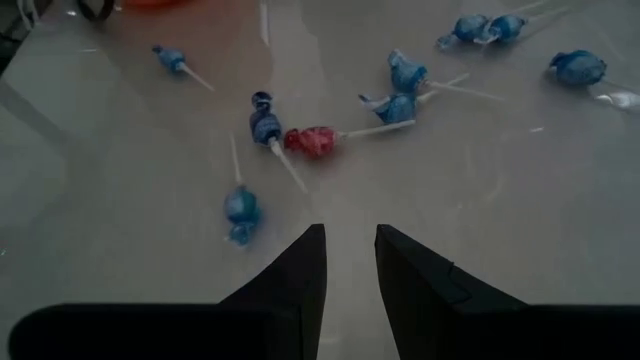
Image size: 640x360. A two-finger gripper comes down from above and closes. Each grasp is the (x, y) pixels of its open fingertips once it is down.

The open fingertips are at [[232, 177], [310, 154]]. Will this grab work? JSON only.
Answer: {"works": false, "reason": "blocked"}

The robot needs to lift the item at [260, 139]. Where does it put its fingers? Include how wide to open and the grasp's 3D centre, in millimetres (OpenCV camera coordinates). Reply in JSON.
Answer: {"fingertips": [[229, 138], [299, 112]], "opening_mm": 51, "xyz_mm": [-40, -40, 226]}

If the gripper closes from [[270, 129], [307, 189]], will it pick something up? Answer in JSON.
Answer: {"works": false, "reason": "slips"}

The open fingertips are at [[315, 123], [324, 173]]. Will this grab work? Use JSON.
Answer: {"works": true}

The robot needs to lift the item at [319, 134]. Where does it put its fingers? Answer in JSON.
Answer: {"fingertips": [[296, 118], [332, 177]]}

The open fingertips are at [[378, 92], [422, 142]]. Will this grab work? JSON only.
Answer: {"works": true}

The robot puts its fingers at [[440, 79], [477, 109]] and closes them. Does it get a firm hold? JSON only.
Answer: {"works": false, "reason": "misses"}

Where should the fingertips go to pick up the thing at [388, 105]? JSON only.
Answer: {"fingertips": [[384, 95], [412, 138]]}

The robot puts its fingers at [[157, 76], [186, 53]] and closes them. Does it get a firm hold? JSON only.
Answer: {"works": true}

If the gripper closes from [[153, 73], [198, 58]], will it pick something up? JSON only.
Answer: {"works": true}

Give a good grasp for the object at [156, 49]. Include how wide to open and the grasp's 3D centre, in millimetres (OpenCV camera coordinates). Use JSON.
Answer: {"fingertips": [[157, 79], [188, 53]], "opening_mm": 38, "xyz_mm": [-130, -102, 282]}

